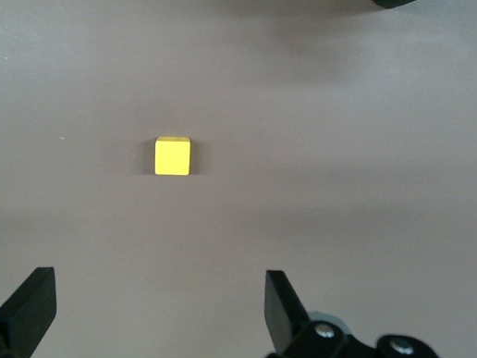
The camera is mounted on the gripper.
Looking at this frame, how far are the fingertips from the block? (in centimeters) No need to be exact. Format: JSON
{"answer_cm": 35}
